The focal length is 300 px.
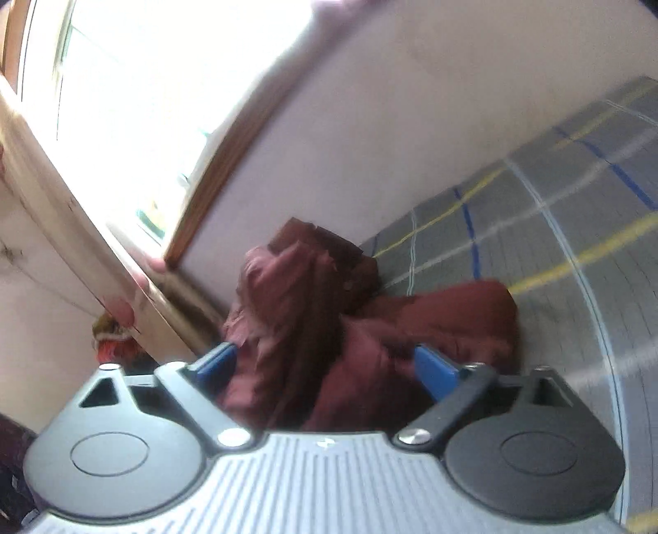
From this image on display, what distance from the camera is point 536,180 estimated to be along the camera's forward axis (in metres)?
0.27

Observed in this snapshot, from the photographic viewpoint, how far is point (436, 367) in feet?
0.33

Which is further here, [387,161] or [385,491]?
[387,161]

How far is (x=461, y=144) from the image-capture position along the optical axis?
0.50 meters

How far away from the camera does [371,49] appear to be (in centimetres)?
44.7

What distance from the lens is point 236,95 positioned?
64.3 cm

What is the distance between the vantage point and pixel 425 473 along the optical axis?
0.142 feet

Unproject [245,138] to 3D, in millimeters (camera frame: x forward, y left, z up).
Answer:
(661, 174, 320)

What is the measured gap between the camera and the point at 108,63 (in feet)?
2.30

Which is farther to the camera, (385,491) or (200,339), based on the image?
(200,339)

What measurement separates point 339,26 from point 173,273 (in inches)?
37.26

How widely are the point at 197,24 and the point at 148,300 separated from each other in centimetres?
87.6

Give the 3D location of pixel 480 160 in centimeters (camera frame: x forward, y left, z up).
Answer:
(50.0, -31.5, 21.7)

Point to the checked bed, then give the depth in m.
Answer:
[555,214], 0.225 m

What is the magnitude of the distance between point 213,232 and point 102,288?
505 mm

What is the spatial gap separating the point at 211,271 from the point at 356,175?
0.65m

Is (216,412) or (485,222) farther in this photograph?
(485,222)

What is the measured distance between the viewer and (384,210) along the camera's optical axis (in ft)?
2.16
